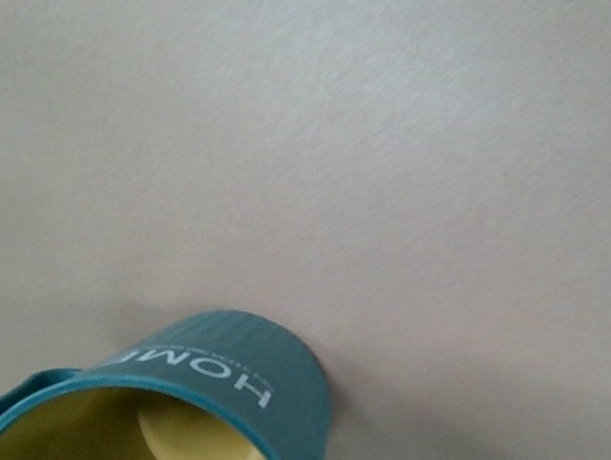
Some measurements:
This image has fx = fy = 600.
**Work out whether the cup at pixel (144, 442) or the spot at pixel (302, 412) is the more distant one.**
The cup at pixel (144, 442).

**Now find how far the spot at pixel (495, 168) is from the spot at pixel (302, 412).**
112 mm.

**Give the depth of the spot at pixel (214, 449) relative to the camera.**
218 mm.

**So how far away from us is the spot at pixel (51, 344) in this picture?**
243 mm.

**Tell me the distance from the viewpoint to the spot at pixel (477, 414).**
214 mm.

**Tell me the distance between the camera and the spot at pixel (607, 169).**
208 mm.

**Tell me how far into the scene the spot at pixel (495, 168) sits, measured from the camera.**
215 mm.

**So how far away from us is the spot at pixel (116, 448) in this picture?**
204 mm.

